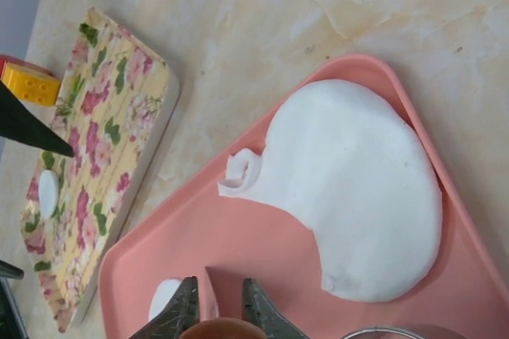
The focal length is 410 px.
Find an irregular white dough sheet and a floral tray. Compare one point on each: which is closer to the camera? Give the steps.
Irregular white dough sheet: at (342, 172), depth ≈ 20.8 cm
Floral tray: at (116, 100), depth ≈ 40.5 cm
Depths: 20.8 < 40.5
Closer to the camera: irregular white dough sheet
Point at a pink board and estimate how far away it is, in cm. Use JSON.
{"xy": [221, 239], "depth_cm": 28.6}
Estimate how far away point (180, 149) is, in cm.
33.2
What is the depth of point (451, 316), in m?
0.178
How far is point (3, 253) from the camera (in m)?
0.644
